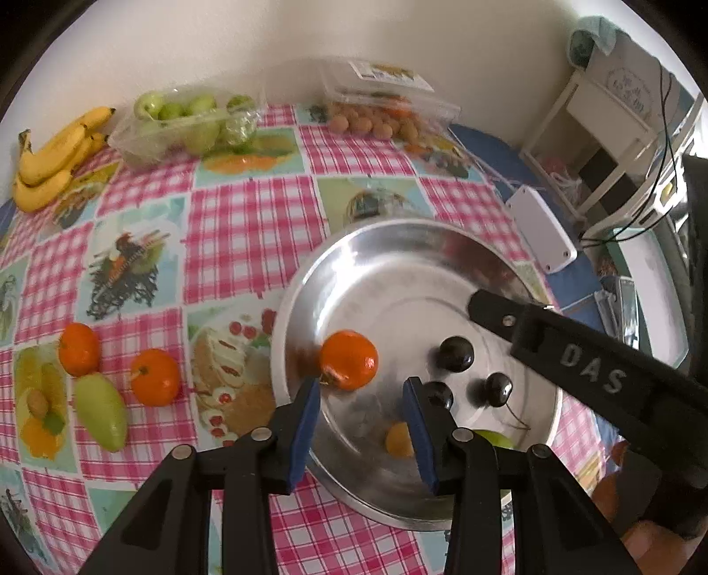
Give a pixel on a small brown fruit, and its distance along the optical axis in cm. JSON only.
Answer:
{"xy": [398, 439], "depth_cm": 15.0}

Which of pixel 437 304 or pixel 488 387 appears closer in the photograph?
pixel 488 387

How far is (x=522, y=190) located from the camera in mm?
280

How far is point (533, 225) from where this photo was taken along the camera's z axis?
27.9 cm

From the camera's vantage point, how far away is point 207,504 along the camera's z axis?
57mm

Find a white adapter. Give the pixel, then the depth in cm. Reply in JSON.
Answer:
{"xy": [540, 235], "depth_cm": 27.3}

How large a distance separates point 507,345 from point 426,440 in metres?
0.181

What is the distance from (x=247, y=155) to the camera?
240mm

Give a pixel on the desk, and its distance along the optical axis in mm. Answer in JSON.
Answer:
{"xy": [248, 221], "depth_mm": 207}

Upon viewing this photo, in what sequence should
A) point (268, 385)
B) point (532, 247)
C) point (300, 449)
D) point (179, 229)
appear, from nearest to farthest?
point (300, 449)
point (268, 385)
point (179, 229)
point (532, 247)

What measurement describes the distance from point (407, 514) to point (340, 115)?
40.1 cm

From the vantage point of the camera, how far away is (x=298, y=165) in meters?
0.245

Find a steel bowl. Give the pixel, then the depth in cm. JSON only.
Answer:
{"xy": [354, 266], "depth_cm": 19.9}

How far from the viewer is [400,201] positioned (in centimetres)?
25.7

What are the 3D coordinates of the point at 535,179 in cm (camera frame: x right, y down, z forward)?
(34.2, -25.4, 39.8)

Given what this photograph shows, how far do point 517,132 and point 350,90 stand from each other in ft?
1.459

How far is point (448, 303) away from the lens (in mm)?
220

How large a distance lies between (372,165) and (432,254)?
13.0 cm

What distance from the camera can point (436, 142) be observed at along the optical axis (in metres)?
0.343

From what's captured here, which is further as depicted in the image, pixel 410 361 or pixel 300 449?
pixel 410 361

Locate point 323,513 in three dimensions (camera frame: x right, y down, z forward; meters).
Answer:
(-0.022, 0.128, 0.136)
